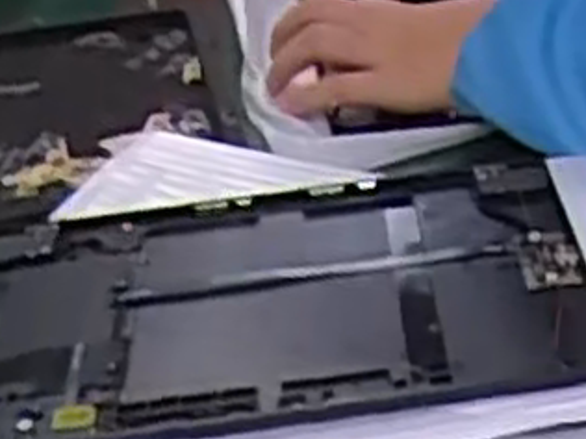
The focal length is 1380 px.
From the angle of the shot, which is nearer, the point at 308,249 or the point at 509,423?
the point at 509,423

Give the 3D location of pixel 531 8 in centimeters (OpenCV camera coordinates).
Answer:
(11.0, -9.8, 63.0)

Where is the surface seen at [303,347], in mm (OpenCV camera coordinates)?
(4, 45, 484)

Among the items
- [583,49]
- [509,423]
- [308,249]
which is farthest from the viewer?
[583,49]

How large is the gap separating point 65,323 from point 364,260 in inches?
4.50

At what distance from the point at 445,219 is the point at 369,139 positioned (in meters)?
0.12

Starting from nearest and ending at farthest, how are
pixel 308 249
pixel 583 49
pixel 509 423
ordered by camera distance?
1. pixel 509 423
2. pixel 308 249
3. pixel 583 49

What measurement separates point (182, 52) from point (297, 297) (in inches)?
12.03

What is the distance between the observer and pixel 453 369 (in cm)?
46.2

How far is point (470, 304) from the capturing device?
496 mm

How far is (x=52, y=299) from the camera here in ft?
1.77

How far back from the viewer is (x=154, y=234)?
57.0cm

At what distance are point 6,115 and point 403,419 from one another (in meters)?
0.36

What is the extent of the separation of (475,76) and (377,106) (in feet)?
0.24

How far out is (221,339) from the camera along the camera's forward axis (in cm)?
49.4

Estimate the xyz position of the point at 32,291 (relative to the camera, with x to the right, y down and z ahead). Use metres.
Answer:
(-0.100, 0.028, 0.544)

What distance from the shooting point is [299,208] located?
573 millimetres

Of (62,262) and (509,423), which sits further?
(62,262)

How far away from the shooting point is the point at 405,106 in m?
0.69

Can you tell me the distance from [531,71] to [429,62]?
3.99 inches

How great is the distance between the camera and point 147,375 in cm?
48.6

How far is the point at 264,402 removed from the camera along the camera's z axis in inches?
18.11
